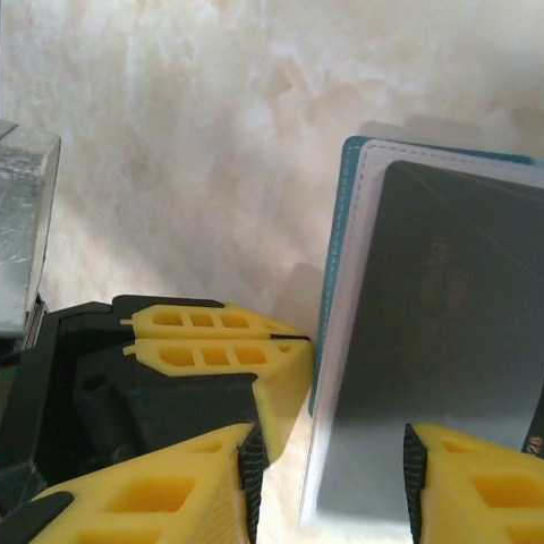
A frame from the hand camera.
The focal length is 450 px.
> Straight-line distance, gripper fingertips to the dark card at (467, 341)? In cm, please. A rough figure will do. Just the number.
4
